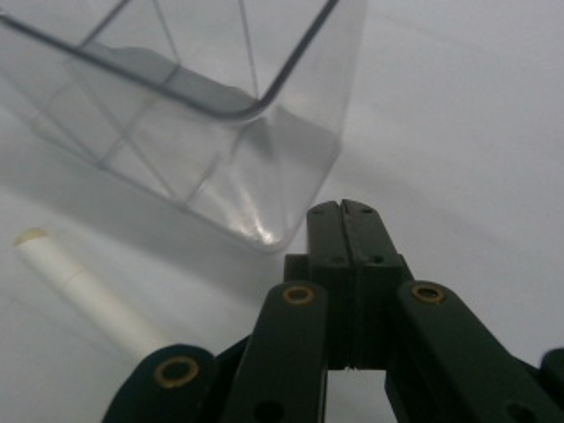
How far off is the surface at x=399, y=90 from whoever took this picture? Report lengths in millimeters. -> 169
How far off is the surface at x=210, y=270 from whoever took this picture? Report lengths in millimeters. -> 143
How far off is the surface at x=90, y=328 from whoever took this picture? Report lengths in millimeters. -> 139
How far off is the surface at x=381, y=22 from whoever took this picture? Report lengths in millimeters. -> 185
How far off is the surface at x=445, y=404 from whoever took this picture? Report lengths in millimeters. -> 51
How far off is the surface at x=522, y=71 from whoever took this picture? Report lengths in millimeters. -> 169
